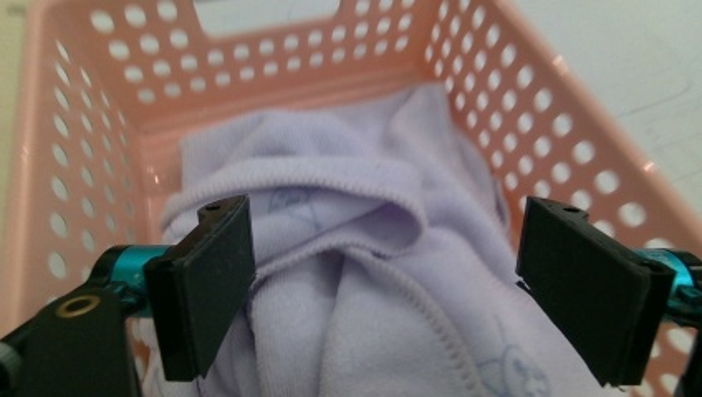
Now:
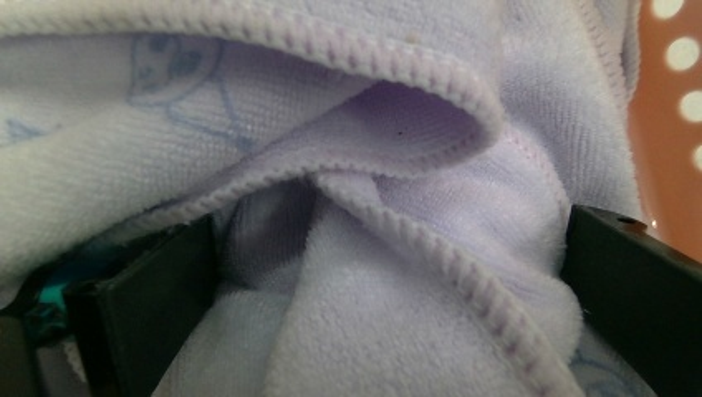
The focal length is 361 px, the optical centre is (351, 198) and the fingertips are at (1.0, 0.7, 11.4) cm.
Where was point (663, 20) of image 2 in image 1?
[513, 190]
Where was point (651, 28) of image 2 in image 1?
[510, 194]
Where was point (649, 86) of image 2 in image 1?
[518, 225]
